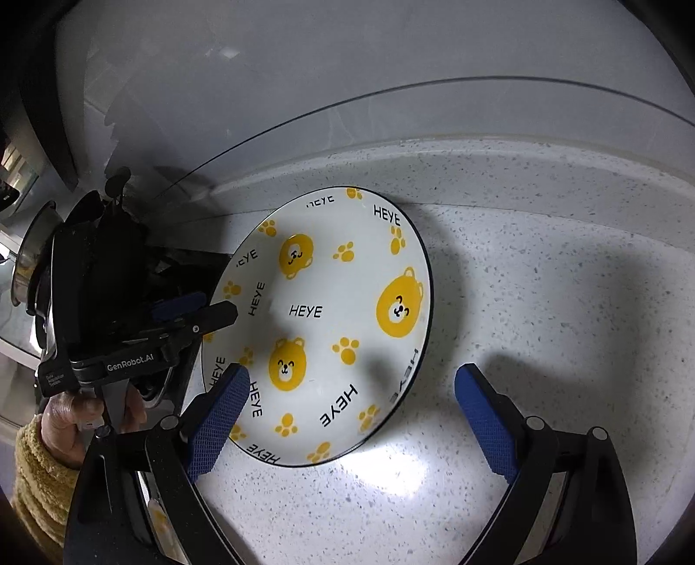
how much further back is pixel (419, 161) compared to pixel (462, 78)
~52 mm

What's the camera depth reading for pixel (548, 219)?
~135 mm

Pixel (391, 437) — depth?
~140 mm

